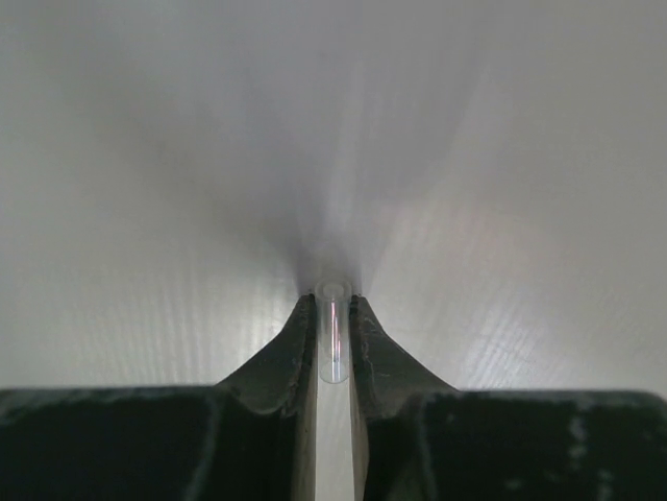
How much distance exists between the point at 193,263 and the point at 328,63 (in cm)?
7.4

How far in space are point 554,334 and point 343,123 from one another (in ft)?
0.393

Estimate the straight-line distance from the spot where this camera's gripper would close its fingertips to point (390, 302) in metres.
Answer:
0.021

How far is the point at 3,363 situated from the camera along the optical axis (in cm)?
16.2

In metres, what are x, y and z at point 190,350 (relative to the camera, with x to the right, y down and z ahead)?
(-0.052, 0.036, 0.164)

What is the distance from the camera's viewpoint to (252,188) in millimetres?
128

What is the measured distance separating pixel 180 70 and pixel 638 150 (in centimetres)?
12.9

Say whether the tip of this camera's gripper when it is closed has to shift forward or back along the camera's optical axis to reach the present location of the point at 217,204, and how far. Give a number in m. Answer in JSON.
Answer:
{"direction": "back", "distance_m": 0.019}

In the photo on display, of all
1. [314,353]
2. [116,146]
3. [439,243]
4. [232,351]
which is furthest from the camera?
[232,351]

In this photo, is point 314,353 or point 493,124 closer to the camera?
point 314,353

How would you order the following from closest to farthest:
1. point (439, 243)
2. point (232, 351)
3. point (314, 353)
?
point (314, 353) → point (439, 243) → point (232, 351)

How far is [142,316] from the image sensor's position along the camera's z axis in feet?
0.503

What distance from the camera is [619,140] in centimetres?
12.7

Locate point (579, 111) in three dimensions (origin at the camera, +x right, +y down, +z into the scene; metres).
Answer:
(0.068, -0.038, 0.121)

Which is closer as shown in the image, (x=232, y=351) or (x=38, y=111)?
(x=38, y=111)

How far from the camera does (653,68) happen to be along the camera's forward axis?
4.55 inches

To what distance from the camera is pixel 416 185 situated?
13.1 centimetres

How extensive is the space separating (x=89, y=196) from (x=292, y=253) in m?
0.060

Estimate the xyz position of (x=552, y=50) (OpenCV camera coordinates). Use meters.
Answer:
(0.055, -0.050, 0.112)

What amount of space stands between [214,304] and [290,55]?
84 millimetres

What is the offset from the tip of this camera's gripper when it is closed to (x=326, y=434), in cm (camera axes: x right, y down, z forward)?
(-0.4, 6.5, 5.2)

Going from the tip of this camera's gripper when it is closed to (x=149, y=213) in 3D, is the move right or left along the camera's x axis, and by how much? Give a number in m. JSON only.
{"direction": "left", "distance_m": 0.054}

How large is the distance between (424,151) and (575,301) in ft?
0.287

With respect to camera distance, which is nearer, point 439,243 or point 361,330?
point 361,330

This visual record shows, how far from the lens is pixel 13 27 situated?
3.99 inches

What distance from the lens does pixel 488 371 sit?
18.3 centimetres

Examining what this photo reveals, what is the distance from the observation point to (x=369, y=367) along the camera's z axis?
0.087 metres
